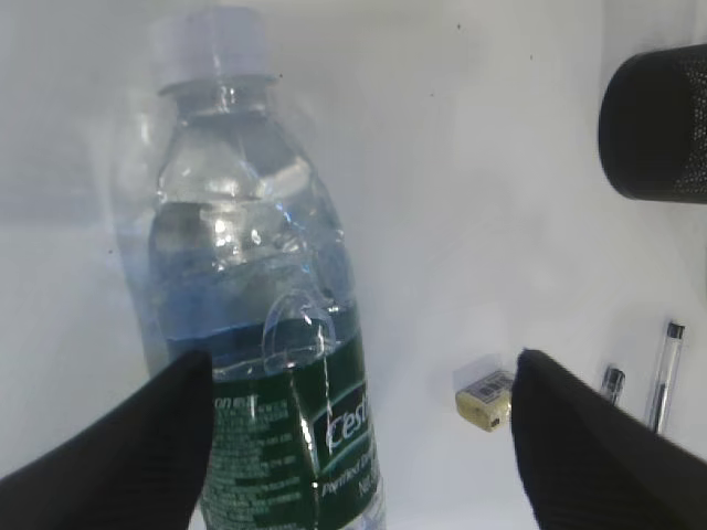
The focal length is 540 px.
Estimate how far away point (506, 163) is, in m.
0.258
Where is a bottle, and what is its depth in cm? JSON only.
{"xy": [251, 282], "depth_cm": 14.6}
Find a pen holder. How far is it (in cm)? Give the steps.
Position in the image: (654, 107)
Endpoints: (652, 53), (652, 199)
Size in the image = 199 - 53 = 146 px
Actual size: about 7.4 cm
Depth = focal length * actual size / size in the image = 540 * 7.4 / 146 = 27.4 cm
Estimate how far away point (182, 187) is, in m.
0.149
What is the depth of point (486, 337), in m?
0.266
